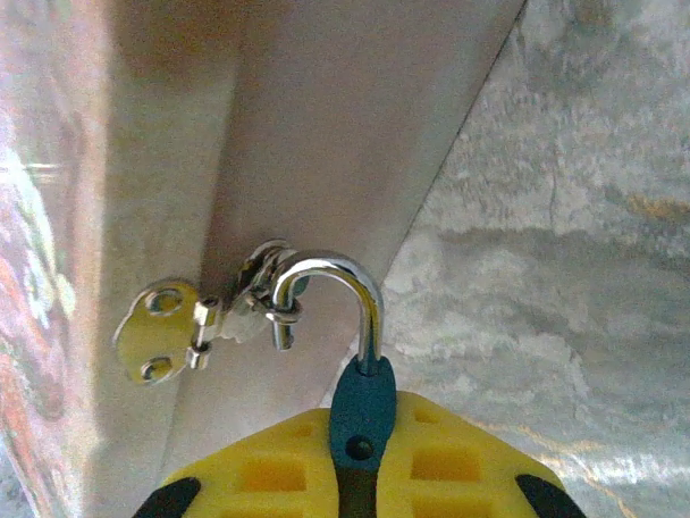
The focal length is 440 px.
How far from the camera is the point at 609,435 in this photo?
10.1 cm

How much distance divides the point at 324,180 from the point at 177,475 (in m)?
0.053

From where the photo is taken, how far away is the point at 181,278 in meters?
0.066

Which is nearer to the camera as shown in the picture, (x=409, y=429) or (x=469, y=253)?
(x=409, y=429)

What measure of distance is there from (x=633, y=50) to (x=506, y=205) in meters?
0.039

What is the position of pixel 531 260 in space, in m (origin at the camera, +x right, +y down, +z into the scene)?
(0.044, 0.000, 0.104)

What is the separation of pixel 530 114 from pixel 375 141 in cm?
3.9

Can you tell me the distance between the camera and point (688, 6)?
7.6cm

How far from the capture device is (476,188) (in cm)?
10.9

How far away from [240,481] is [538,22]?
0.339ft

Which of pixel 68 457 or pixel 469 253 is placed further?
pixel 469 253

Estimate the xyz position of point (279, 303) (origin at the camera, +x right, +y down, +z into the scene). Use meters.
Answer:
(-0.011, 0.007, 0.074)

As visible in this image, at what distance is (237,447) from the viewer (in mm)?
73

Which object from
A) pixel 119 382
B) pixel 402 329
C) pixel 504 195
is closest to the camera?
pixel 119 382

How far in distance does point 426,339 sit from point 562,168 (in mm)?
61

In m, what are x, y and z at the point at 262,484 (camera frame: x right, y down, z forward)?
(-0.013, 0.037, 0.072)

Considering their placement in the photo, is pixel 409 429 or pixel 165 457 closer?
pixel 409 429

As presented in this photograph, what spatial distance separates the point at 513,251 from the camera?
10.7 cm

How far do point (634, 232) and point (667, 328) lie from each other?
0.021 meters

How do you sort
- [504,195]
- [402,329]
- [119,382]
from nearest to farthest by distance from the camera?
[119,382] < [504,195] < [402,329]

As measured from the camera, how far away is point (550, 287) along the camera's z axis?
0.103 m

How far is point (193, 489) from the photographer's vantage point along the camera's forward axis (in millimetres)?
62

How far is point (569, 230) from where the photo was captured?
97mm
